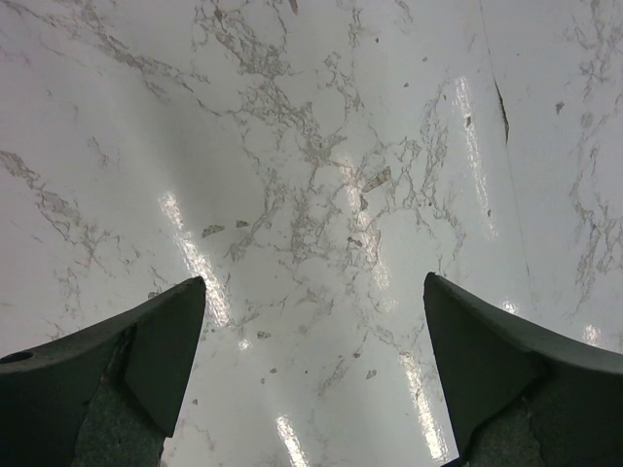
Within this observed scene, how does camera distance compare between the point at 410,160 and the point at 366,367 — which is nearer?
the point at 410,160

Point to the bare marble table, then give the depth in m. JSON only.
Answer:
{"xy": [316, 370], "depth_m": 0.315}

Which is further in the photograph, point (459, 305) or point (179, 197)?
point (179, 197)

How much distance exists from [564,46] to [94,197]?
365 millimetres

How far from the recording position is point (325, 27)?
25.3cm

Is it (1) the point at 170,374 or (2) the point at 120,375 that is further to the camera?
(1) the point at 170,374

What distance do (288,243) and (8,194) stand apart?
18.0 centimetres

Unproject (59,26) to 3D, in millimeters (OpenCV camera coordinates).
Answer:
(-149, -121, 219)

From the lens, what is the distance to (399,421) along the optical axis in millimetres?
351

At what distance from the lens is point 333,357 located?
1.038ft

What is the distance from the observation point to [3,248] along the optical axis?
0.239 meters

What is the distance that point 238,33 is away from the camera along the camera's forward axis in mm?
242

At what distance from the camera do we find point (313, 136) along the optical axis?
0.881 ft

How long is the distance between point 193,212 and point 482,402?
21.6 cm

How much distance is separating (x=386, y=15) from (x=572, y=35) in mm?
158

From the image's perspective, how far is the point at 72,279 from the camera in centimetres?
25.3

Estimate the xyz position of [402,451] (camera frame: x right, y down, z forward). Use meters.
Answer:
(0.082, 0.207, 0.361)

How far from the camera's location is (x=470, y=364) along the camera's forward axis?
0.340 feet
